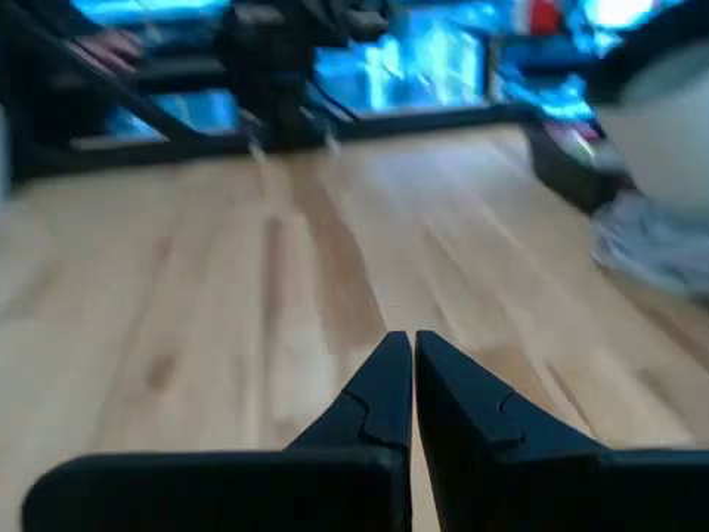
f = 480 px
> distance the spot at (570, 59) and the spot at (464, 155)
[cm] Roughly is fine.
About 261 cm.
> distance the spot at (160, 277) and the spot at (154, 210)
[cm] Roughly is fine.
About 15 cm.
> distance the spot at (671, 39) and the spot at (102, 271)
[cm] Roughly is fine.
About 49 cm.
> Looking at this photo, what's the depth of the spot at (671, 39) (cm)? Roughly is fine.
About 33 cm.
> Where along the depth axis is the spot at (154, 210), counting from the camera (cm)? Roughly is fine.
About 54 cm.
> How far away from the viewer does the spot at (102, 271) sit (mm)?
About 430 mm.
